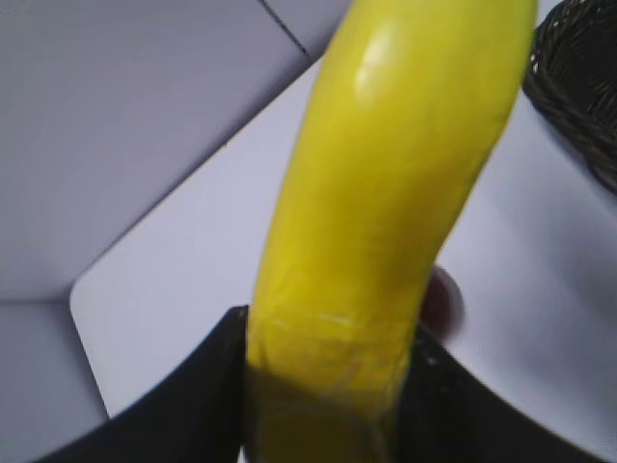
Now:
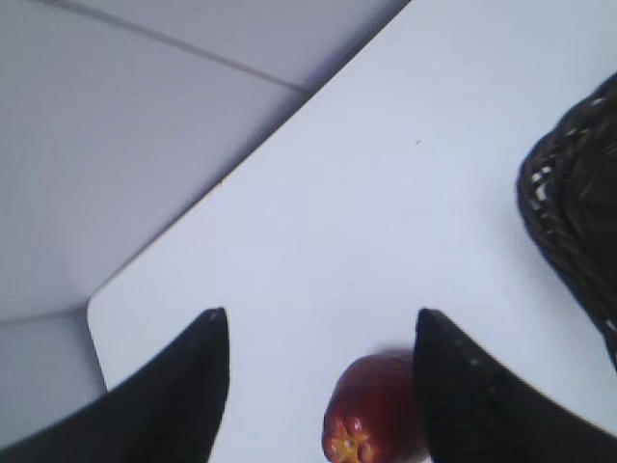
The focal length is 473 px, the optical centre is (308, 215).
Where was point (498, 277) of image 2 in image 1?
[482, 204]
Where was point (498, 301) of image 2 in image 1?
[483, 223]
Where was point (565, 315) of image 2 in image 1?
[535, 227]
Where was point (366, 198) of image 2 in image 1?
hidden
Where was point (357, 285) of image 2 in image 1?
hidden
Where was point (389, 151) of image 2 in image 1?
hidden
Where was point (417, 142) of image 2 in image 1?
hidden
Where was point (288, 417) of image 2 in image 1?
hidden
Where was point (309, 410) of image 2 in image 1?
hidden
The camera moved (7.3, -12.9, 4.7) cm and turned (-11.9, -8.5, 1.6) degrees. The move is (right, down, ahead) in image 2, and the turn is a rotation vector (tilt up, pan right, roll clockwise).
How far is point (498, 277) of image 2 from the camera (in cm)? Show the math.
In image 1: (482, 204)
Lens distortion: small
Without the rotation = (482, 204) rotated by (11.9, 8.5, -1.6) degrees = (572, 93)
Shift in y = 93 - 277 = -184 px
Pixels from centre = 93 - 215 = -122 px
Depth = (focal length * move down - pixels from centre * move ahead) / shift = (473 * (-12.9) - (-122) * 4.7) / (-184) = (-6101.7 - (-573.4)) / (-184) = -5528.3 / (-184) = 30.0 cm
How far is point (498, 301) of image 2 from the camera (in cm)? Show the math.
In image 1: (483, 223)
Lens distortion: small
Without the rotation = (483, 223) rotated by (11.9, 8.5, -1.6) degrees = (572, 114)
Shift in y = 114 - 301 = -187 px
Pixels from centre = 114 - 215 = -101 px
Depth = (focal length * move down - pixels from centre * move ahead) / shift = (473 * (-12.9) - (-101) * 4.7) / (-187) = (-6101.7 - (-474.7)) / (-187) = -5627 / (-187) = 30.1 cm
